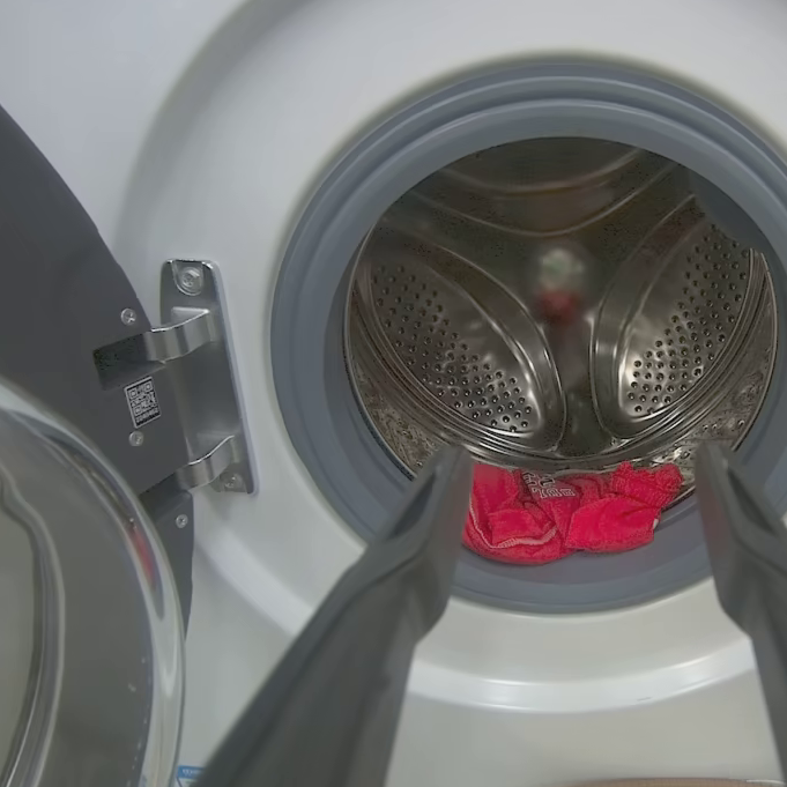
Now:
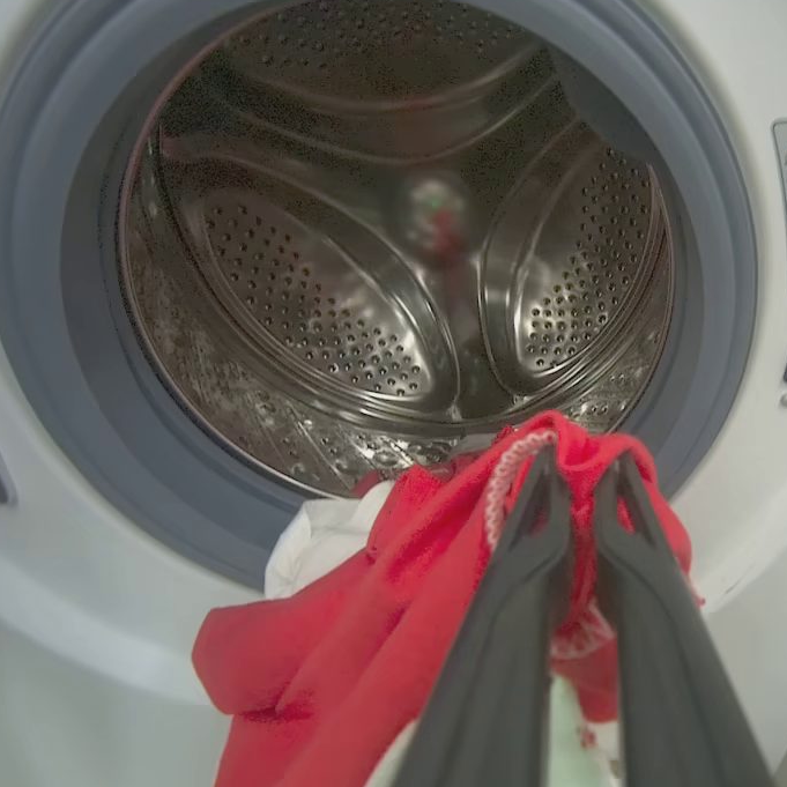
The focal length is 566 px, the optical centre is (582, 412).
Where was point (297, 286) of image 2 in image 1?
[437, 333]
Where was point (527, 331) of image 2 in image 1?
[629, 380]
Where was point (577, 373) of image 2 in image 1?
[671, 420]
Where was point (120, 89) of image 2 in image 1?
[390, 202]
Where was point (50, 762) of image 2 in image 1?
[233, 712]
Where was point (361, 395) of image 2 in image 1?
[480, 429]
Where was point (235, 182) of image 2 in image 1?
[397, 246]
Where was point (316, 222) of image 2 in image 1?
[458, 280]
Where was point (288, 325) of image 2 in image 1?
[426, 365]
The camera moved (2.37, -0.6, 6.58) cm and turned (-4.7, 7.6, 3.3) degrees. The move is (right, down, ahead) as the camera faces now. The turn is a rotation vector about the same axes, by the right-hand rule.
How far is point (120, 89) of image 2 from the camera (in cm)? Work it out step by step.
In image 1: (390, 202)
Lens distortion: too large to triangulate
Estimated depth ≈ 18.6 cm
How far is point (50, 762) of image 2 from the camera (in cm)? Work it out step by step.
In image 1: (233, 712)
Lens distortion: too large to triangulate
Estimated depth ≈ 31.5 cm
